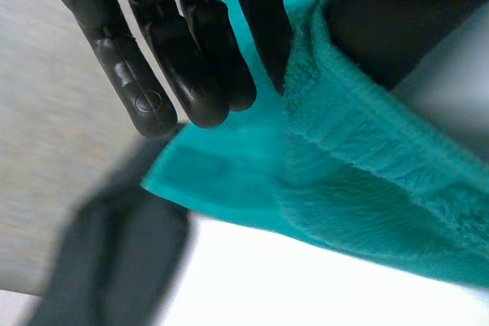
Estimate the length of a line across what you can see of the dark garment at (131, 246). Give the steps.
Physical size ≈ 13.3 cm
Edges: (73, 222), (177, 266)
Size in the image = √((177 - 73)² + (266 - 222)²) = 113 px
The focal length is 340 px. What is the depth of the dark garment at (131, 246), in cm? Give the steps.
Distance = focal length · physical size / size in the image = 340 · 13.3 / 113 = 40.0 cm
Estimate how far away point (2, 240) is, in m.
0.566
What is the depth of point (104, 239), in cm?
38.4
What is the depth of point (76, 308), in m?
0.352
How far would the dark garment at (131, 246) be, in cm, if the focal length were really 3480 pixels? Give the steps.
Distance = focal length · physical size / size in the image = 3480 · 13.3 / 113 = 409.6 cm
